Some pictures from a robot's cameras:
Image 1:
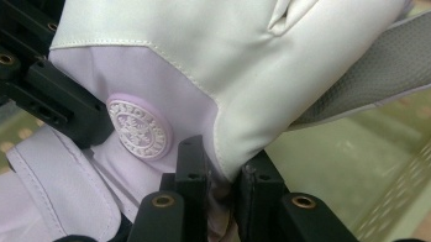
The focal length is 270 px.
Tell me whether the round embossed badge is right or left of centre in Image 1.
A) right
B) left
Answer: B)
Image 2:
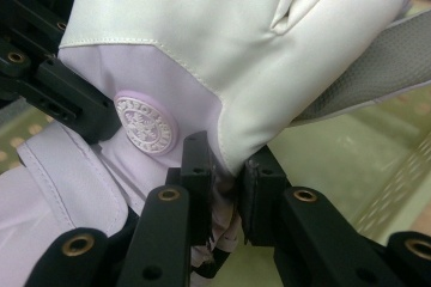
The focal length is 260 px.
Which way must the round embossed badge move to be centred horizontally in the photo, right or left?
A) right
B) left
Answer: A)
